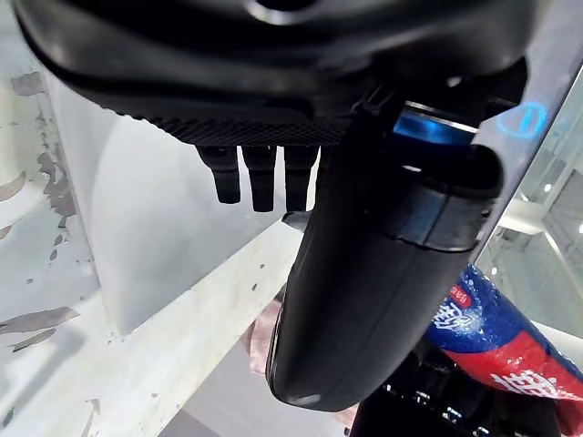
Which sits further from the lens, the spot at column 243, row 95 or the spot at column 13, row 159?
The spot at column 13, row 159

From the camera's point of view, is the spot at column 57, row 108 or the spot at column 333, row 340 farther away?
The spot at column 57, row 108

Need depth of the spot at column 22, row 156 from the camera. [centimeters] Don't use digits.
Fourteen centimetres

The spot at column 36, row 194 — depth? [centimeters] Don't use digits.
Fifteen centimetres

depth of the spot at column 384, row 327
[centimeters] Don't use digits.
Six centimetres

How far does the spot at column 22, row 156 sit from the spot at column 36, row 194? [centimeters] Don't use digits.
Two centimetres

